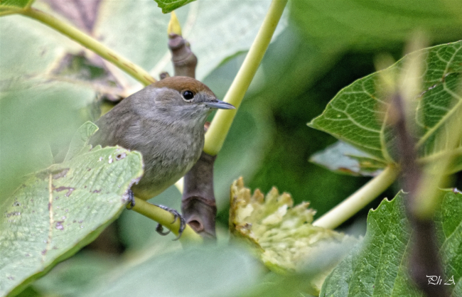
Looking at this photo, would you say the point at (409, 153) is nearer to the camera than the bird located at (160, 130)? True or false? true
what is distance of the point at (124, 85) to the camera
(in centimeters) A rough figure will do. 29 cm
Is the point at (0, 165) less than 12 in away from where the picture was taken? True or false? true
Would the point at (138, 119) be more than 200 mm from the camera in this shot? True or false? true
